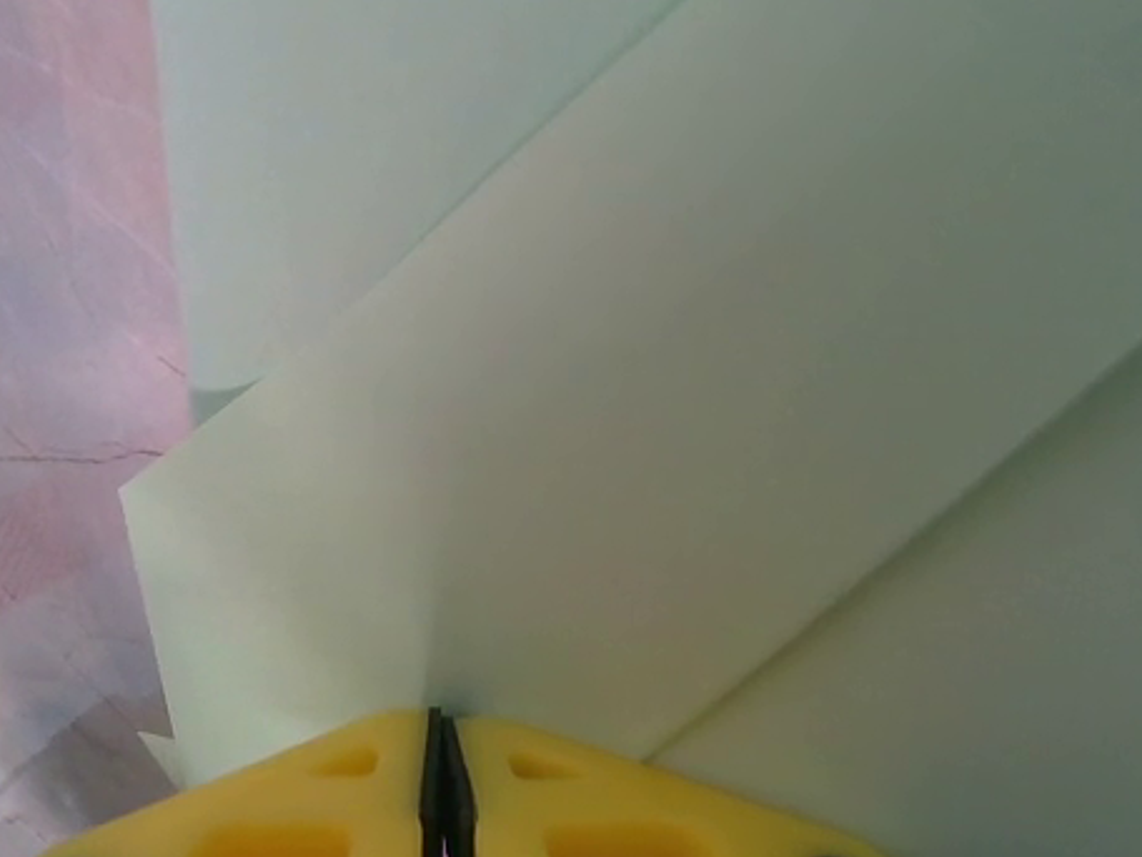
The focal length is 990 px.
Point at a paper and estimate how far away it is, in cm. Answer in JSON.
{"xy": [917, 169], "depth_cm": 4.7}
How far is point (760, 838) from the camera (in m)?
0.065
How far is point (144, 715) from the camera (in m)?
0.140
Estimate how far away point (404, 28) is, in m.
0.064
